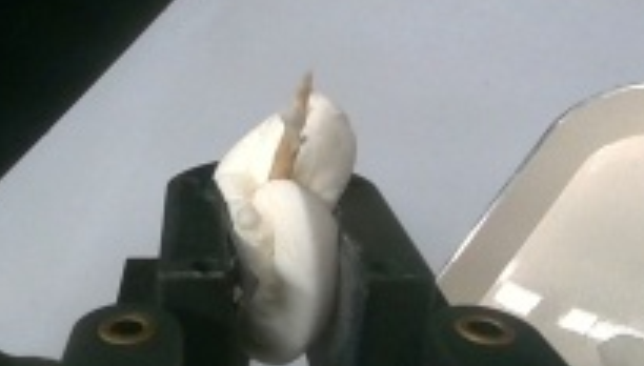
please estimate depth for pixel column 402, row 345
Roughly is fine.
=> about 8cm
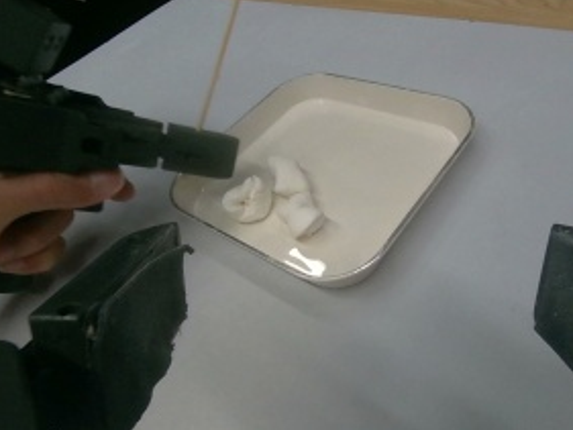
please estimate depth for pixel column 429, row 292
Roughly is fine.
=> about 20cm
